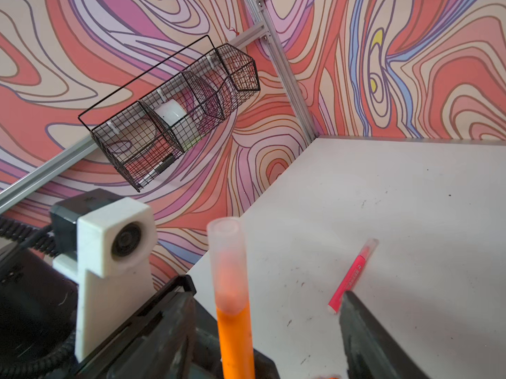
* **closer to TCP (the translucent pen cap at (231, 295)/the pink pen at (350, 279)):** the translucent pen cap
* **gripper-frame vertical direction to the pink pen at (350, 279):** down
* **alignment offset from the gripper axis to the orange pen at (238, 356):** 1cm to the left, 2cm down
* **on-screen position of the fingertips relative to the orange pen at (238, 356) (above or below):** above
